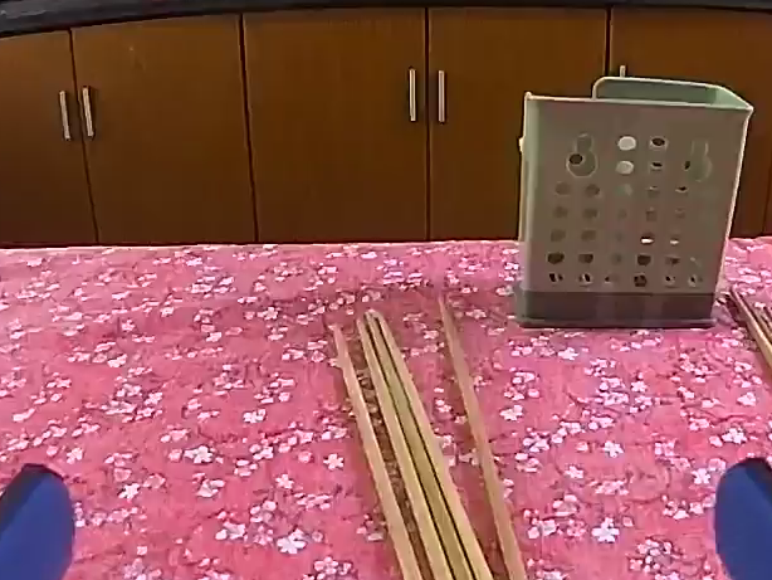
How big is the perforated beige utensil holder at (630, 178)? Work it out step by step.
Actual size ≈ 15.7 cm
Edge pixels: (629, 325), (638, 78)
Apparent size = √((638 − 629)² + (325 − 78)²) = 247 px
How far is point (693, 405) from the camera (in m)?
0.387
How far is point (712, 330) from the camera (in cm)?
46.4
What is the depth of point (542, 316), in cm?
47.8
